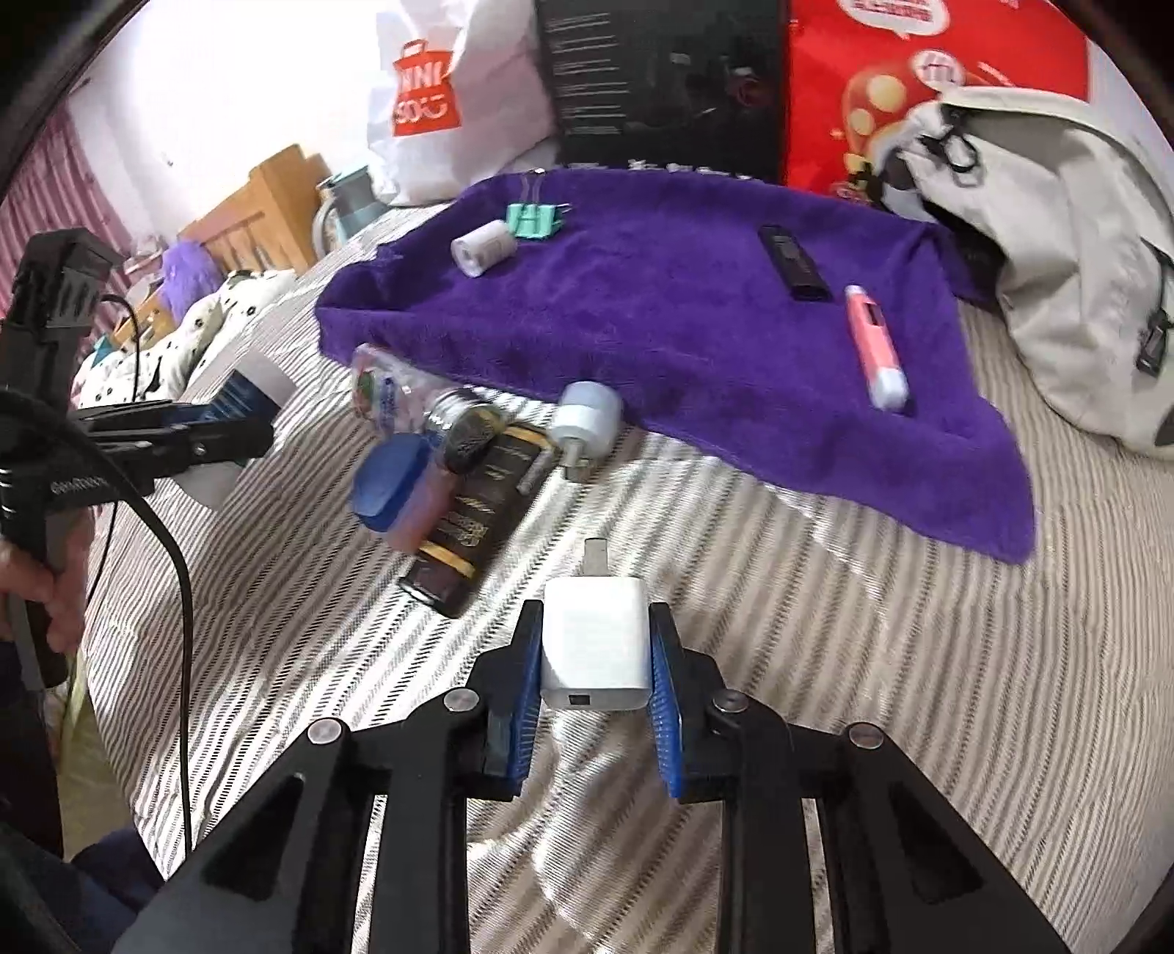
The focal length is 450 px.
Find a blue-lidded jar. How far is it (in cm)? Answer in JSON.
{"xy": [393, 485], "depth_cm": 13.4}
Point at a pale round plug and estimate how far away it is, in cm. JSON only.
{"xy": [585, 426], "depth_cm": 15.5}
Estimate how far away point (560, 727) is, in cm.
11.9
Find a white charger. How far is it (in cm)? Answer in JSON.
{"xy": [596, 646], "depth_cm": 9.9}
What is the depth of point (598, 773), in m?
0.110
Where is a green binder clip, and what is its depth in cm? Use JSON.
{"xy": [536, 219], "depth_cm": 26.9}
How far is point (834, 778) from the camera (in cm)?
6.0
